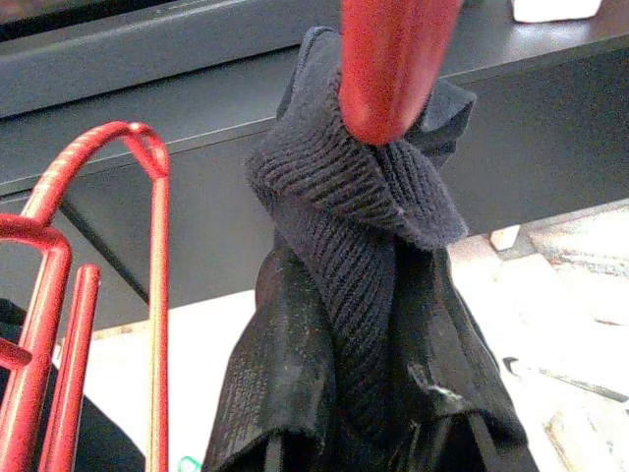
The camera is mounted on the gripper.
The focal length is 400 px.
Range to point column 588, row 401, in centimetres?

67.1 cm.

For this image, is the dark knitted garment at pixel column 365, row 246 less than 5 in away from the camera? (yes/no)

yes

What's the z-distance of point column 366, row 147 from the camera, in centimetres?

5.9 cm or so.

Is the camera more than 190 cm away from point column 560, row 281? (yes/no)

no

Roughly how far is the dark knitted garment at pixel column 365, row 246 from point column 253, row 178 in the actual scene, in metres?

Somewhere around 0.024 m.

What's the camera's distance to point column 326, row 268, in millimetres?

64 mm, roughly.

